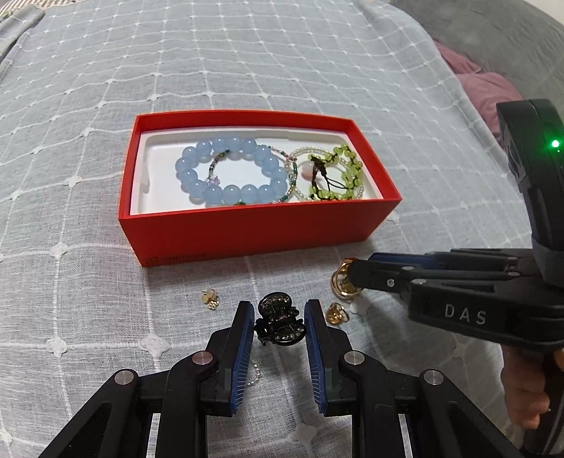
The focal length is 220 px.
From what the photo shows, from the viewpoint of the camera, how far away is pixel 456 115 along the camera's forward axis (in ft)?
1.471

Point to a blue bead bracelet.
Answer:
[229, 171]

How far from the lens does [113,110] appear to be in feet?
0.735

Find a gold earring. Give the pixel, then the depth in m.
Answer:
(210, 296), 0.150 m

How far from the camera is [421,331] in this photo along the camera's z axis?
17.2 cm

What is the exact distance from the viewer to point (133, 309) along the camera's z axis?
13.4cm

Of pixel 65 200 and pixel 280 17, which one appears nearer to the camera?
pixel 65 200

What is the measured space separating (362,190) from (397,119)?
0.278 meters

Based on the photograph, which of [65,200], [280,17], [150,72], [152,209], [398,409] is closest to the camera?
[398,409]

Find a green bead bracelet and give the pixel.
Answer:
(335,173)

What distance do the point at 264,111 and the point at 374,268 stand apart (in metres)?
0.137

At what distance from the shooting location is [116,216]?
162mm

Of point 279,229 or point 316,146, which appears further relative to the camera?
point 316,146

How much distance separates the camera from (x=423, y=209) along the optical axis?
253 mm

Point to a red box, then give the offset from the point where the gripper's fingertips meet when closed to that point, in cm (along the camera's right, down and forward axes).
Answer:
(254, 233), offset (-1.6, -3.6, 2.3)

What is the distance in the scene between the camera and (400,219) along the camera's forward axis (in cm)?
23.3

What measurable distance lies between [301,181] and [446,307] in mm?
123

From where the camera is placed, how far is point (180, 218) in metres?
0.123

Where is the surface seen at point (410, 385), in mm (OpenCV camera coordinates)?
(41, 48, 64)

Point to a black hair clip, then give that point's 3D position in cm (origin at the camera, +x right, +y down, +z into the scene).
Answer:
(279,321), at (-0.1, 3.9, 11.1)

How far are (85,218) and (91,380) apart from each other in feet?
0.388

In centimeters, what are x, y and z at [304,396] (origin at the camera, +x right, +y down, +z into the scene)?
(1.3, 9.6, 13.1)
